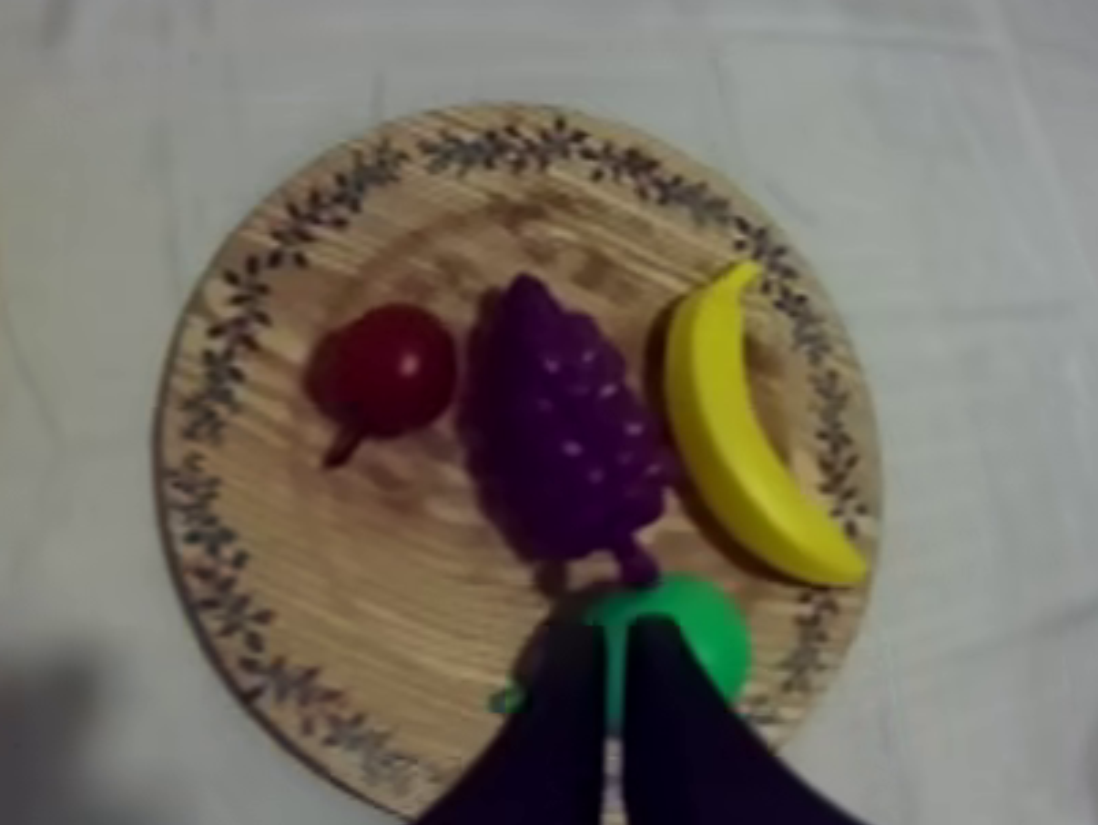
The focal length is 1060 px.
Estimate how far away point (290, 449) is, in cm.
41.1
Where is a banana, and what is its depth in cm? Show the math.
Position in the image: (774, 520)
Opposite edges: (694, 294), (799, 581)
Size in the image = sqrt((799 - 694)^2 + (581 - 294)^2) = 306 px
Actual size ≈ 13.4 cm
Distance from the camera = focal length * actual size / size in the image = 1060 * 13.4 / 306 = 46.4 cm
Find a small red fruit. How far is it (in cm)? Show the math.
Position in the image: (386, 364)
Opposite edges: (352, 322), (404, 433)
Size in the image = sqrt((404 - 352)^2 + (433 - 322)^2) = 123 px
Actual size ≈ 4.7 cm
Distance from the camera = focal length * actual size / size in the image = 1060 * 4.7 / 123 = 40.5 cm
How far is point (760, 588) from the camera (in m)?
0.466
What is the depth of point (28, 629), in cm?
35.8
